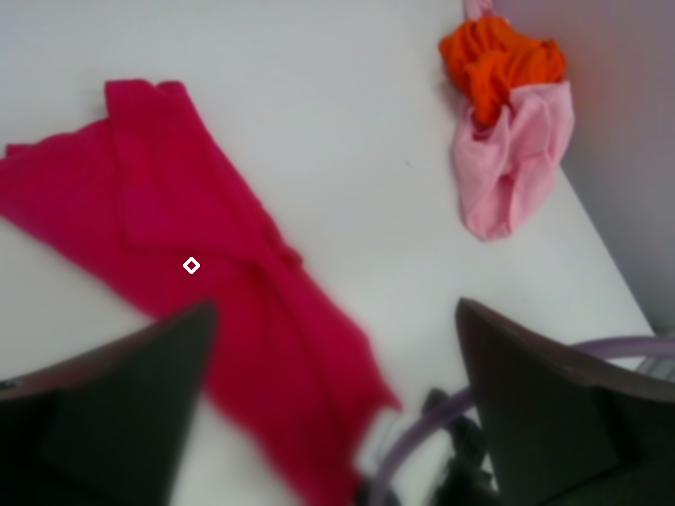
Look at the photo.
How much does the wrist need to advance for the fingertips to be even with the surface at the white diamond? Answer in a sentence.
The remaining forward travel before the fingers are even with the surface at the white diamond is 0.141 m.
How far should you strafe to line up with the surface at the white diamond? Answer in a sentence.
Seen from the wrist camera, the surface at the white diamond is offset from the fingertips by 0.127 m left.
